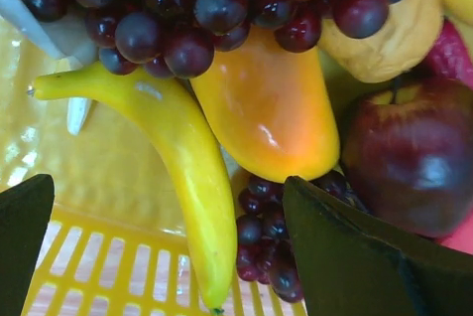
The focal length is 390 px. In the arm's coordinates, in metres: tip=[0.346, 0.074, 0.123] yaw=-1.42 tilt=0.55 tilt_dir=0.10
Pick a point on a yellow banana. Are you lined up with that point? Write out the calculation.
Yellow banana: pixel (186, 168)
Where the gripper would land: (168, 134)
Error right in the picture ≈ 0.010 m
Error up in the picture ≈ -0.019 m
Picture right, in the arm's axes = (cos(yaw), sin(yaw)) = (cos(-1.42), sin(-1.42)) = (0.150, -0.989)
Picture up, in the arm's axes = (-sin(yaw), cos(yaw)) = (0.989, 0.150)
Move = error right × picture right + error up × picture up = 0.010 × (0.150, -0.989) + (-0.019) × (0.989, 0.150) = (-0.017, -0.013) m
Goal = tip + move = (0.346, 0.074) + (-0.017, -0.013) = (0.329, 0.061) m
Length of the move = √((-0.017)² + (-0.013)²) = 0.021 m
Lined up (within 0.02 m)? 0.021 ≥ 0.02, so no
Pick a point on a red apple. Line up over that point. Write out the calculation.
Red apple: pixel (424, 148)
Where the gripper would land: (168, 134)
Error right in the picture ≈ 0.121 m
Error up in the picture ≈ 0.004 m
Picture right, in the arm's axes = (cos(yaw), sin(yaw)) = (cos(-1.42), sin(-1.42)) = (0.150, -0.989)
Picture up, in the arm's axes = (-sin(yaw), cos(yaw)) = (0.989, 0.150)
Move = error right × picture right + error up × picture up = 0.121 × (0.150, -0.989) + 0.004 × (0.989, 0.150) = (0.022, -0.119) m
Goal = tip + move = (0.346, 0.074) + (0.022, -0.119) = (0.368, -0.045) m
Length of the move = √(0.022² + (-0.119)²) = 0.121 m
Lined up before moving (within 0.02 m)? 0.121 ≥ 0.02, so no
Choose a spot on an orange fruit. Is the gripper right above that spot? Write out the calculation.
Orange fruit: pixel (271, 103)
Where the gripper would land: (168, 134)
Error right in the picture ≈ 0.050 m
Error up in the picture ≈ 0.022 m
Picture right, in the arm's axes = (cos(yaw), sin(yaw)) = (cos(-1.42), sin(-1.42)) = (0.150, -0.989)
Picture up, in the arm's axes = (-sin(yaw), cos(yaw)) = (0.989, 0.150)
Move = error right × picture right + error up × picture up = 0.050 × (0.150, -0.989) + 0.022 × (0.989, 0.150) = (0.029, -0.046) m
Goal = tip + move = (0.346, 0.074) + (0.029, -0.046) = (0.375, 0.028) m
Length of the move = √(0.029² + (-0.046)²) = 0.054 m
Lined up (within 0.02 m)? 0.054 ≥ 0.02, so no
